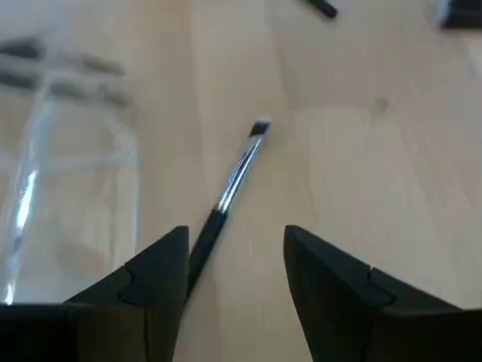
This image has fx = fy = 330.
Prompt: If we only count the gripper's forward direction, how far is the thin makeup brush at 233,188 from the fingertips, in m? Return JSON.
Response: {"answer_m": 0.052}

